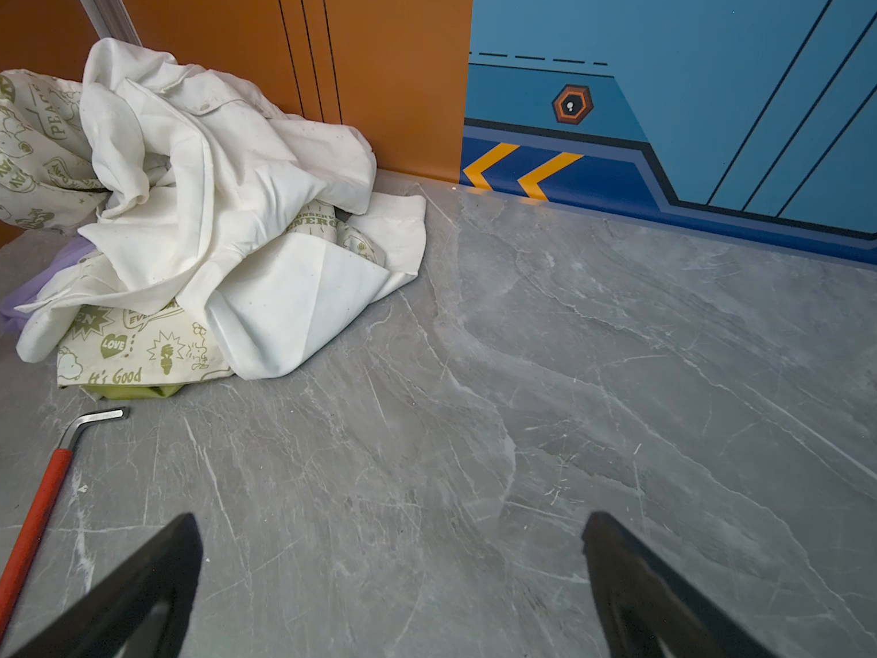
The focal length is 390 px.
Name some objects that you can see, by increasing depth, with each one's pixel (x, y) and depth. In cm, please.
- green patterned cloth: [103, 347], 36.9 cm
- white cloth: [205, 175], 37.9 cm
- green patterned cloth: [318, 219], 43.5 cm

